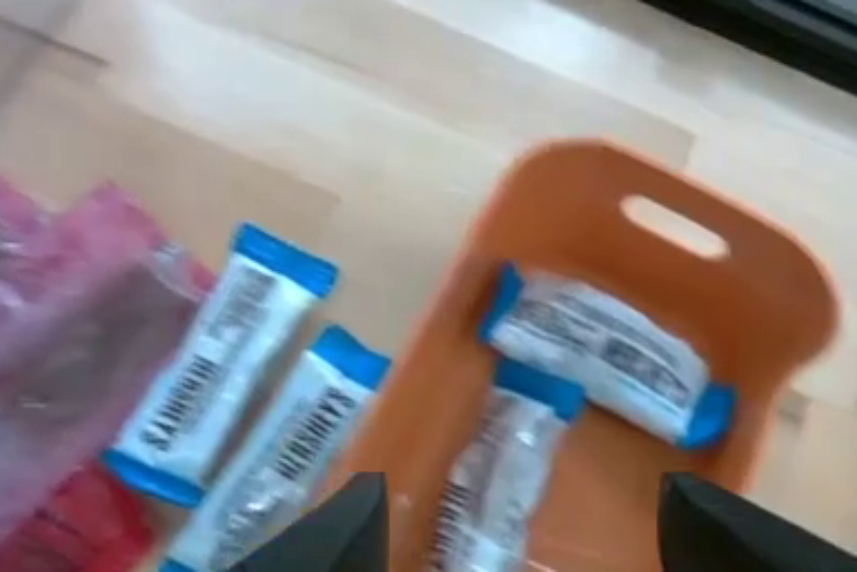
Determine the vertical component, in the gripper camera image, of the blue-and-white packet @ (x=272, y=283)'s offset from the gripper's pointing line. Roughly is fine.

6 mm up

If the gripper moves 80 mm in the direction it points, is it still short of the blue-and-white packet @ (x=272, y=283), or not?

Yep

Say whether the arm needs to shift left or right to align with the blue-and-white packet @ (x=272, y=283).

Left

